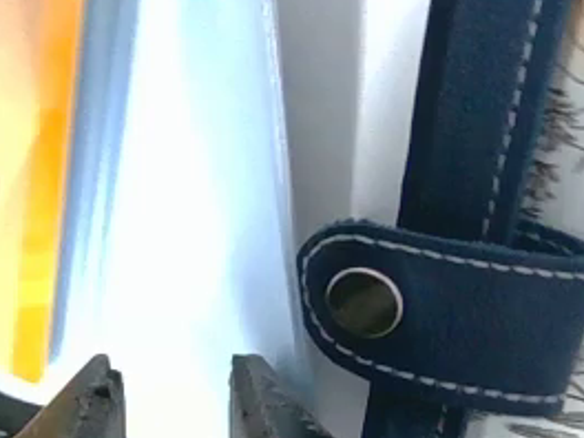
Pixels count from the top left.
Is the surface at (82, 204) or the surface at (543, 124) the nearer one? surface at (543, 124)
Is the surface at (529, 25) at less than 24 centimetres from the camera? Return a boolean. true
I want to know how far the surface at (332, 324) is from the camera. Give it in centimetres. 13.5
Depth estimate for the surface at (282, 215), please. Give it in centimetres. 14.5
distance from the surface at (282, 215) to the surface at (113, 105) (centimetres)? 3.9
